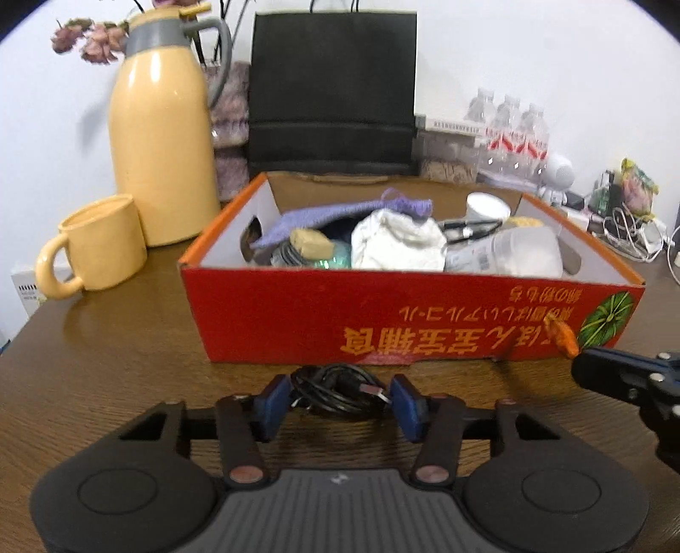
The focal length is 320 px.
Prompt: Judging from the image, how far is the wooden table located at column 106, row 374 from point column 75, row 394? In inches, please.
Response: 1.2 inches

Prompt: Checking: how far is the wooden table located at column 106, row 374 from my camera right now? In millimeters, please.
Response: 178 millimeters

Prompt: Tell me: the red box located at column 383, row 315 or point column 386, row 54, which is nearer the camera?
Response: the red box located at column 383, row 315

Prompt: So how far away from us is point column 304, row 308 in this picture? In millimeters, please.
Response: 165 millimeters

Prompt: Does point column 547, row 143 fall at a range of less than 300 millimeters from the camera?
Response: no

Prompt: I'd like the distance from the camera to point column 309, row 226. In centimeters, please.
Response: 22.3 centimeters

